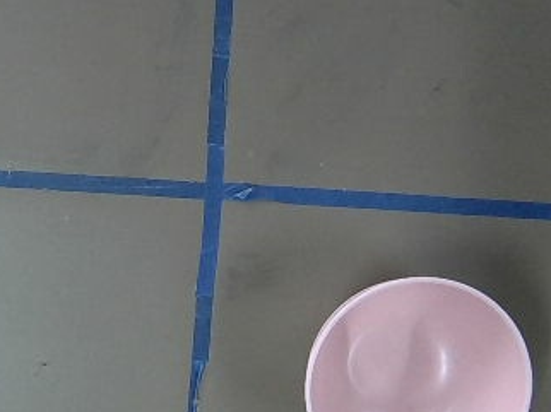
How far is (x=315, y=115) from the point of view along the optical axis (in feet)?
1.52

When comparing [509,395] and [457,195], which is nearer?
[509,395]

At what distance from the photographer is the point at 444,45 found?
0.47 meters

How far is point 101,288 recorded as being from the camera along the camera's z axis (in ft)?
1.49

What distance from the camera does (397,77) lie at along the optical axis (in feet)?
1.54

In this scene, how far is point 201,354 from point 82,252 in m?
0.09

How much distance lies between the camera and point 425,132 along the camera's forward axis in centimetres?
47.3

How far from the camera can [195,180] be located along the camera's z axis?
1.501 ft

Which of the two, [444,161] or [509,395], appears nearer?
[509,395]

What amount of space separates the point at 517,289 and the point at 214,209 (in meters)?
0.18

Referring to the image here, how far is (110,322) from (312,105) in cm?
17.1

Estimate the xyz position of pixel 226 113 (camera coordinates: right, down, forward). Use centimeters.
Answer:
(-2.8, -5.3, 45.8)

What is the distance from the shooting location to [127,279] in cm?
45.6

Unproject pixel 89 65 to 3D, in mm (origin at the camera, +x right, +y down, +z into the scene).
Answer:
(-105, -79, 446)

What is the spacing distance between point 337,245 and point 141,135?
13.1cm

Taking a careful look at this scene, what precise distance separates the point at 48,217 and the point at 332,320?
0.17 meters

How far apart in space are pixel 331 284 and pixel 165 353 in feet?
0.35

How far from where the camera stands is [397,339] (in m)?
0.48

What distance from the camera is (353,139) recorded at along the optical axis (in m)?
0.47

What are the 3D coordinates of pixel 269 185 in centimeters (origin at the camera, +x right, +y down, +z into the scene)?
(-0.4, -1.2, 46.3)
